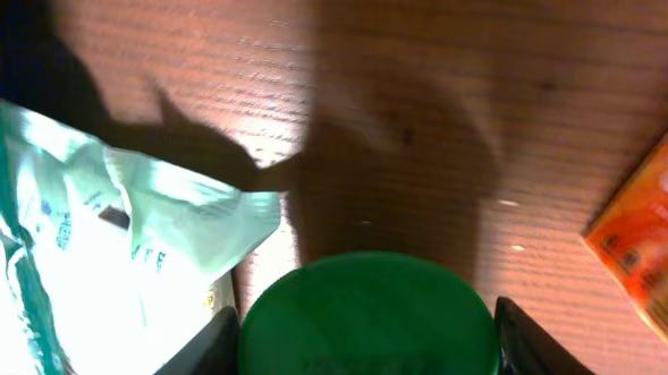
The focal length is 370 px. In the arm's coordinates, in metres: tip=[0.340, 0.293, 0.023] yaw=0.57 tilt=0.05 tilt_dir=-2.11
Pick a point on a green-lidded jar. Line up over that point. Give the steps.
Green-lidded jar: pixel (369, 335)
Going straight down, the gripper lands at: (364, 260)
Error right in the picture: about 0.002 m
Error up in the picture: about 0.013 m, ignoring height (the point only appears below the landing spot because of the viewpoint)
Picture right, in the arm's axes = (cos(yaw), sin(yaw)) = (cos(0.57), sin(0.57)) = (0.842, 0.540)
Picture up, in the arm's axes = (-sin(yaw), cos(yaw)) = (-0.540, 0.842)
Move = error right * picture right + error up * picture up = 0.002 * (0.842, 0.540) + 0.013 * (-0.540, 0.842) = (-0.005, 0.012) m
Goal = tip + move = (0.340, 0.293) + (-0.005, 0.012) = (0.335, 0.305) m
Distance to move = sqrt((-0.005)^2 + 0.012^2) = 0.013 m
Lined up already (within 0.02 m)? 0.013 < 0.02, so yes
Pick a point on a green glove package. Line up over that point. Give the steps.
Green glove package: pixel (127, 230)
Going straight down, the gripper lands at: (364, 260)
Error right in the picture: about -0.059 m
Error up in the picture: about 0.026 m
Picture right, in the arm's axes = (cos(yaw), sin(yaw)) = (cos(0.57), sin(0.57)) = (0.842, 0.540)
Picture up, in the arm's axes = (-sin(yaw), cos(yaw)) = (-0.540, 0.842)
Move = error right * picture right + error up * picture up = -0.059 * (0.842, 0.540) + 0.026 * (-0.540, 0.842) = (-0.064, -0.010) m
Goal = tip + move = (0.340, 0.293) + (-0.064, -0.010) = (0.276, 0.283) m
Distance to move = sqrt((-0.064)^2 + (-0.010)^2) = 0.065 m
Lined up already (within 0.02 m)? 0.065 >= 0.02, so no
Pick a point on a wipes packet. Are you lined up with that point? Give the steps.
Wipes packet: pixel (656, 236)
Going straight down, the gripper lands at: (364, 260)
Error right in the picture: about 0.075 m
Error up in the picture: about 0.026 m
Picture right, in the arm's axes = (cos(yaw), sin(yaw)) = (cos(0.57), sin(0.57)) = (0.842, 0.540)
Picture up, in the arm's axes = (-sin(yaw), cos(yaw)) = (-0.540, 0.842)
Move = error right * picture right + error up * picture up = 0.075 * (0.842, 0.540) + 0.026 * (-0.540, 0.842) = (0.049, 0.062) m
Goal = tip + move = (0.340, 0.293) + (0.049, 0.062) = (0.389, 0.355) m
Distance to move = sqrt(0.049^2 + 0.062^2) = 0.079 m
Lined up (within 0.02 m)? 0.079 >= 0.02, so no
